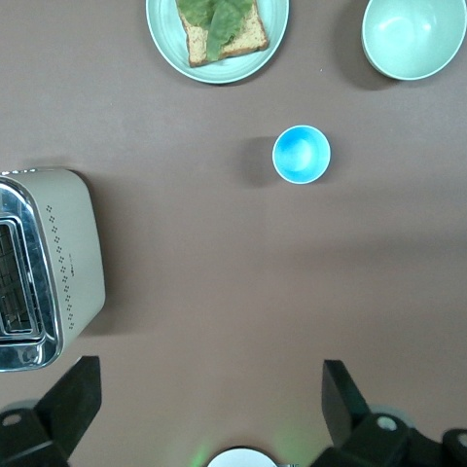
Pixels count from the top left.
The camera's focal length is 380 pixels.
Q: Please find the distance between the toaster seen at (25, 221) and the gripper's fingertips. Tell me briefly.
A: Around 36.9 cm to the toaster seen at (25, 221).
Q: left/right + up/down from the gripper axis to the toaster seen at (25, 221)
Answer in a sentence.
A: Go 23.5 cm to the left and 5.7 cm up.
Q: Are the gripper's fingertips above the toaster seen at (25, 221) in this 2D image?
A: No.
